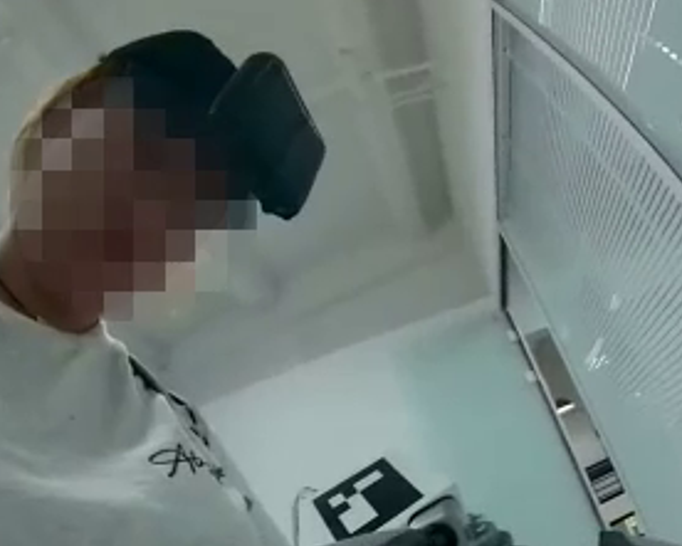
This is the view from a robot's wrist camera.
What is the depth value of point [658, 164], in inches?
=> That's 19.5 inches.
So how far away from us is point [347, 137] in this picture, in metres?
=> 2.590 metres, roughly.
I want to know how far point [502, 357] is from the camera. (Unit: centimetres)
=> Point [502, 357] sits about 227.9 centimetres away.
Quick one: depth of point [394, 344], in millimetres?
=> The depth is 2722 millimetres.
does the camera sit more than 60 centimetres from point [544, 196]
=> Yes.
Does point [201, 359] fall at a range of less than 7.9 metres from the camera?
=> Yes.
